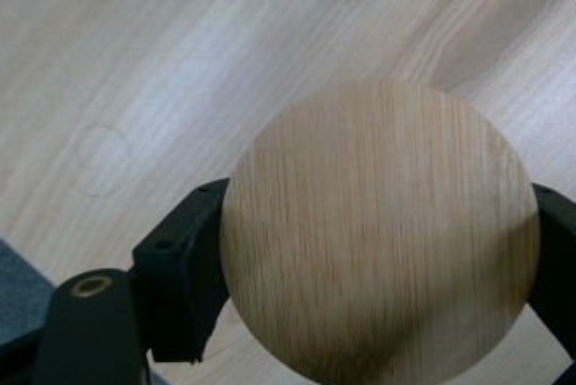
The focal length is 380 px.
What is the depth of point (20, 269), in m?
0.86
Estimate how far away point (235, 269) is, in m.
0.07
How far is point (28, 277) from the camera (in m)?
0.86
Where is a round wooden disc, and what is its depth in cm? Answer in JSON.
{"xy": [380, 227], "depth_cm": 7.0}
